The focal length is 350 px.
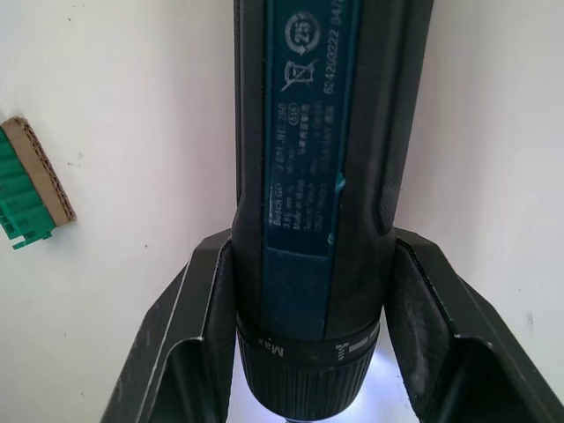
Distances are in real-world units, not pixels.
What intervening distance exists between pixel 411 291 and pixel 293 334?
28mm

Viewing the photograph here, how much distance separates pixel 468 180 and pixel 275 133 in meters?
0.064

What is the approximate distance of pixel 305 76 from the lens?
0.059 m

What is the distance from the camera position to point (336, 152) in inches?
2.45

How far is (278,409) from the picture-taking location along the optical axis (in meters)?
0.091

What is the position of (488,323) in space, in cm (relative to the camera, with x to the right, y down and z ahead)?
(3.7, 2.0, 6.0)

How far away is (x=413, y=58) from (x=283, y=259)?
4.5cm

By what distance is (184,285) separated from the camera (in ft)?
0.226

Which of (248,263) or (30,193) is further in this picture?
(30,193)

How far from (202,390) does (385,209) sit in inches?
1.94

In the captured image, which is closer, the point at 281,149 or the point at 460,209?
the point at 281,149

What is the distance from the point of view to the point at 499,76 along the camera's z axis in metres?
0.087

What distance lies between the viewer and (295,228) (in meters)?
0.067

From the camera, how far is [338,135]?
0.201 ft

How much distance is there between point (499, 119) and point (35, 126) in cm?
15.9

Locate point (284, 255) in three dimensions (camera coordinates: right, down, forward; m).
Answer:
(0.001, 0.009, 0.070)

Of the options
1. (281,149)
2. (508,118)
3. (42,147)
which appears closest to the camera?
(281,149)

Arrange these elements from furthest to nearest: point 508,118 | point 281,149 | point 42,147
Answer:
point 42,147 → point 508,118 → point 281,149

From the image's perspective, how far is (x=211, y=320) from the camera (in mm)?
63

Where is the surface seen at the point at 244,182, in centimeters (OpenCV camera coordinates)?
(-0.7, -0.5, 7.0)

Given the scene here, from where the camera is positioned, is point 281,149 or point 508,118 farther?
point 508,118

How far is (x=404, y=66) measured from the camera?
61mm
